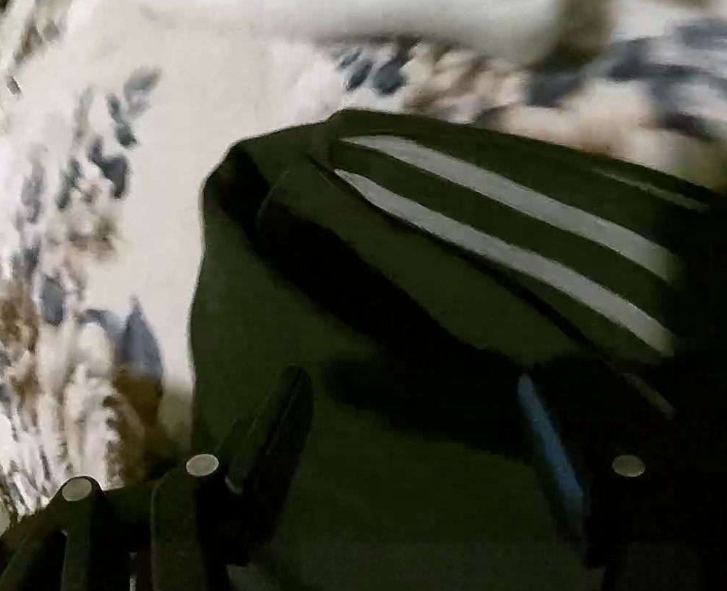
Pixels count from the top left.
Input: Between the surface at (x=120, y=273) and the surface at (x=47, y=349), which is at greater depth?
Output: surface at (x=47, y=349)
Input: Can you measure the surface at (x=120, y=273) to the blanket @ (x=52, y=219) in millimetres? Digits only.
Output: 133
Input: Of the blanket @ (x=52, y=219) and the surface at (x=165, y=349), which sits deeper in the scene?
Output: blanket @ (x=52, y=219)
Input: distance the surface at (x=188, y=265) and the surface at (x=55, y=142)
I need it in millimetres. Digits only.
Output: 246
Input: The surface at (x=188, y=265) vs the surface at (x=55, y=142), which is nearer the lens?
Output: surface at (x=188, y=265)
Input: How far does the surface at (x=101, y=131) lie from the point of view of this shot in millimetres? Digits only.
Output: 291
